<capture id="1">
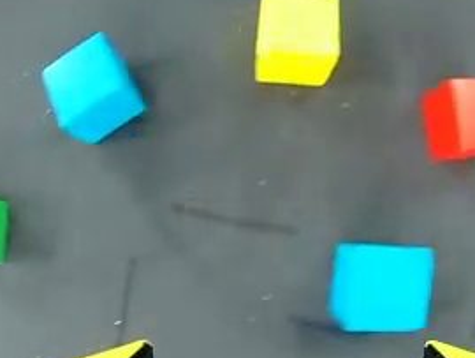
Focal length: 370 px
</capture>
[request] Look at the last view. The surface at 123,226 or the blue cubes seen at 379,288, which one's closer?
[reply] The blue cubes seen at 379,288, it seems.
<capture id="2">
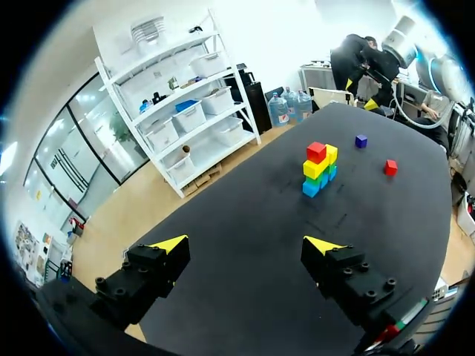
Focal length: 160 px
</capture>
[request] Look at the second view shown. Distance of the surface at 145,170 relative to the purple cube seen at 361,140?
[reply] The distance is about 298.3 centimeters.
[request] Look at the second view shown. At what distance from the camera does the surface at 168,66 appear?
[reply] The surface at 168,66 sits about 123.2 centimeters away.
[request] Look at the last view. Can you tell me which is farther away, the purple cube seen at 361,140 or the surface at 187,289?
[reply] the purple cube seen at 361,140
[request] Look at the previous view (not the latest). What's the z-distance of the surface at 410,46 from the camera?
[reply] The surface at 410,46 sits about 16.2 centimeters away.
